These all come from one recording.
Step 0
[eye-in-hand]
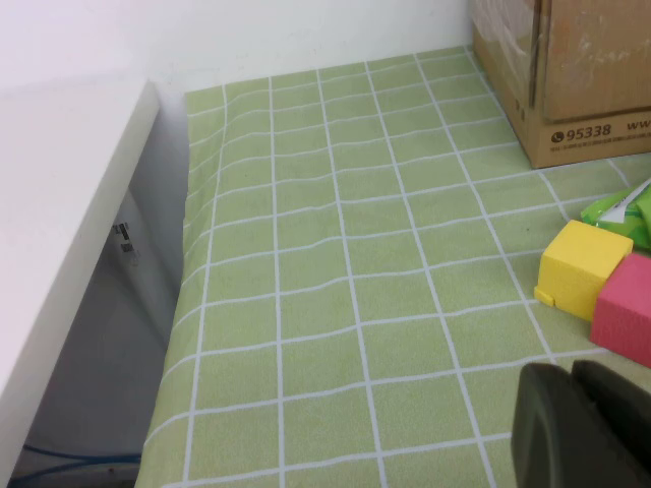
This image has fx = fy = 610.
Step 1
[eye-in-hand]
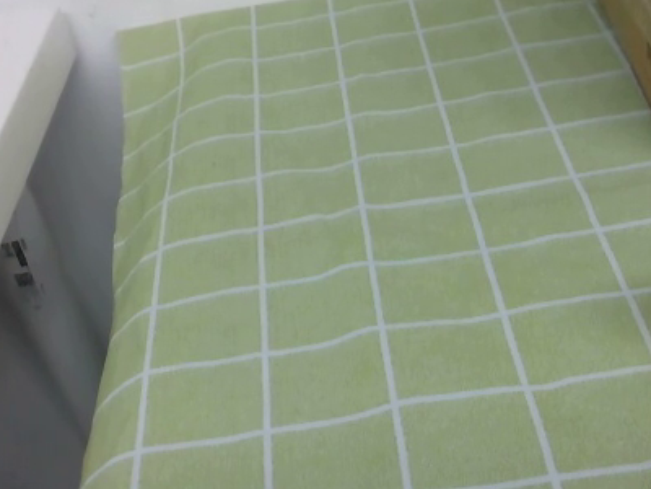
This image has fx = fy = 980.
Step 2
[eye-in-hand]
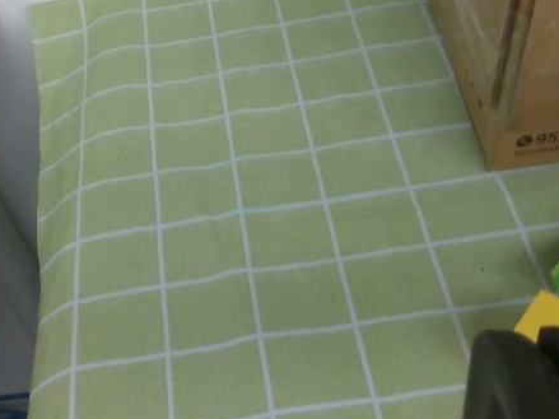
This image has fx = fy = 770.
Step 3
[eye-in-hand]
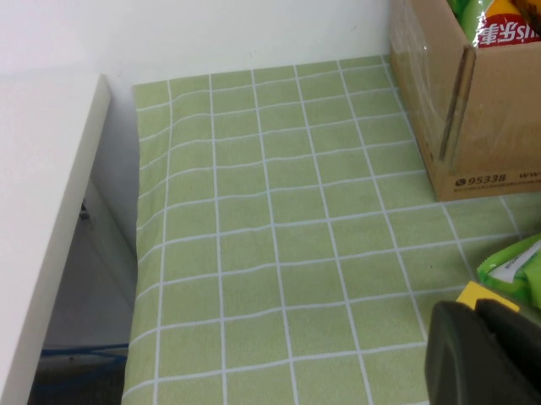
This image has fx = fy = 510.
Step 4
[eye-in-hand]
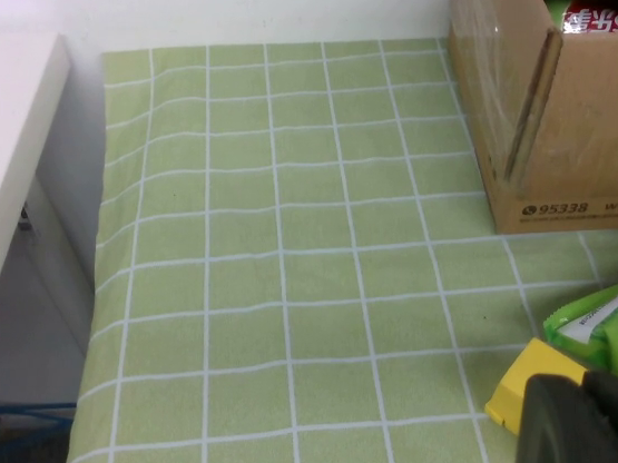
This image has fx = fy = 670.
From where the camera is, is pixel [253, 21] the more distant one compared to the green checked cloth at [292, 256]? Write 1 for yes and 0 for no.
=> 1
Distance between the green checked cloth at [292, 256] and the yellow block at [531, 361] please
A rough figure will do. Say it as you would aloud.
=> one hundred sixty-eight millimetres
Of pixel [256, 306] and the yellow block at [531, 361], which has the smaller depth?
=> the yellow block at [531, 361]
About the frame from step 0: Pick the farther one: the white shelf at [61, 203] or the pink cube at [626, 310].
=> the white shelf
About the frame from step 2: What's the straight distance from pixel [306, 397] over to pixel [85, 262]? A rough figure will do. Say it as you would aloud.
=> one hundred fifty-two millimetres
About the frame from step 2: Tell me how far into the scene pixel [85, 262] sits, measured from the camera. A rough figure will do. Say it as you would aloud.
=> four hundred forty-one millimetres
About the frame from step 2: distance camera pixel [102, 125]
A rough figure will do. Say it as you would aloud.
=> five hundred twelve millimetres
